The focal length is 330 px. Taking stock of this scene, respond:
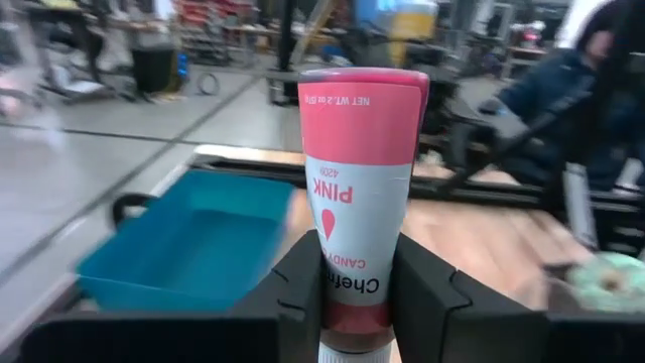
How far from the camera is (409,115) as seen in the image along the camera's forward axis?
73 millimetres

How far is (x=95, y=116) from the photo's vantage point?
3.315m

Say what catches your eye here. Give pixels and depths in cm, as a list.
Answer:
- pink bottle (359, 192): 7.5 cm

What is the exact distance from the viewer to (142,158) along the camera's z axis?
2.620m

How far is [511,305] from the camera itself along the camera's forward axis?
0.061 m

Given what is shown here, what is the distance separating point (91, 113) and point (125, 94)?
62.6 centimetres

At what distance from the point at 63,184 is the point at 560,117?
8.938 feet

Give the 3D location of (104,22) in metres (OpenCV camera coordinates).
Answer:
(-2.487, -1.821, 3.633)

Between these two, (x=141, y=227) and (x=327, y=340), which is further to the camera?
(x=141, y=227)

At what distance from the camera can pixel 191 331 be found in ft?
0.114

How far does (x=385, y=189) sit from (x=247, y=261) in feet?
1.360

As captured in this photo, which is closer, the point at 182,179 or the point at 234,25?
the point at 182,179

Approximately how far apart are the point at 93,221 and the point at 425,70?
6.937 ft

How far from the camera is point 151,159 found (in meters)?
2.614

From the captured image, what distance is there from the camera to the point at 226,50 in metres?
4.923

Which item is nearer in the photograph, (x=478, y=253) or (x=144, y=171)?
(x=478, y=253)

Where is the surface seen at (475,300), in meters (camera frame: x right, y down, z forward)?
(0.028, 0.022, 0.062)

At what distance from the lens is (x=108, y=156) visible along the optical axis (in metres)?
2.584
